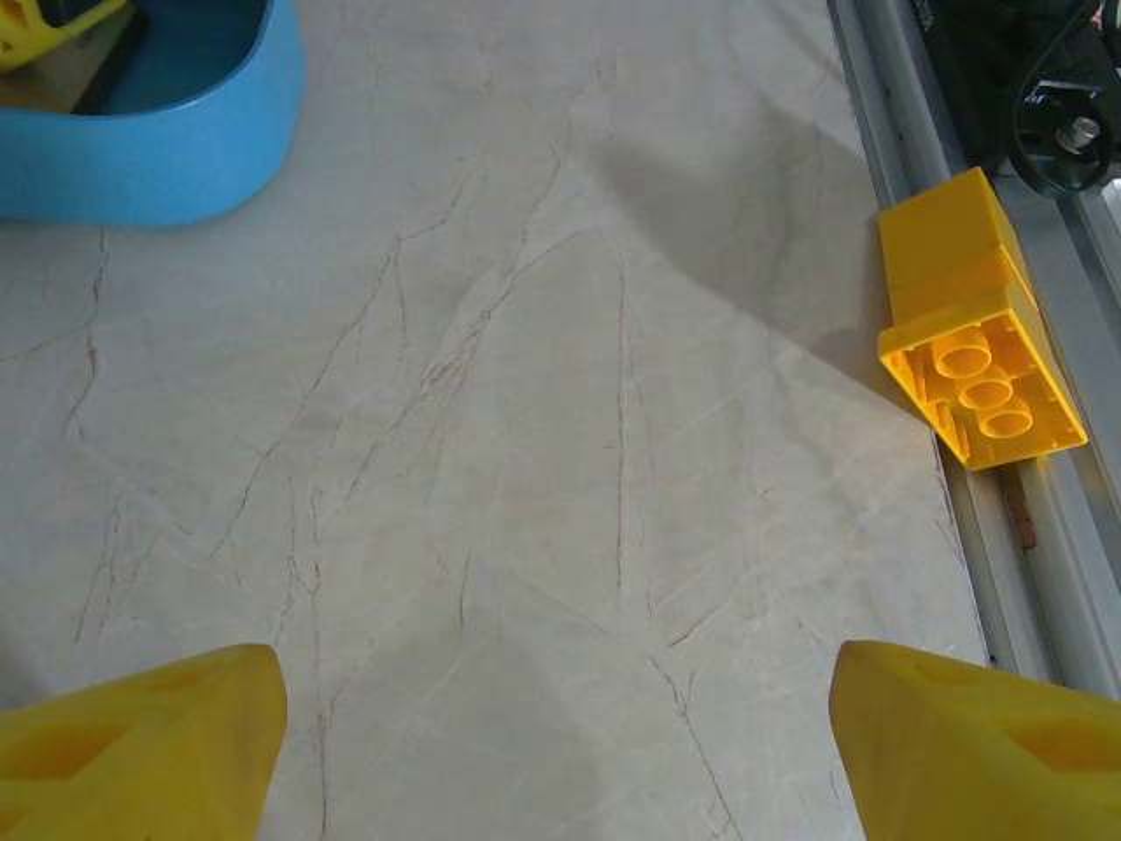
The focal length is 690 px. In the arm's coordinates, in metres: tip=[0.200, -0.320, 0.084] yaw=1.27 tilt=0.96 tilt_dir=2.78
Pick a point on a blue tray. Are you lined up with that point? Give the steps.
Blue tray: at (193, 132)
Going straight down, the gripper lands at: (528, 729)
Offset right in the image ≈ -0.089 m
Offset up in the image ≈ 0.136 m
Image right, in the arm's axes = (cos(yaw), sin(yaw)) = (cos(1.27), sin(1.27)) = (0.296, 0.955)
Image up, in the arm's axes = (-sin(yaw), cos(yaw)) = (-0.955, 0.296)
Move = offset right × image right + offset up × image up = -0.089 × (0.296, 0.955) + 0.136 × (-0.955, 0.296) = (-0.156, -0.045) m
Goal = tip + move = (0.200, -0.320) + (-0.156, -0.045) = (0.044, -0.365) m
Distance to move = √((-0.156)² + (-0.045)²) = 0.162 m
Lined up (within 0.02 m)? 0.162 ≥ 0.02, so no
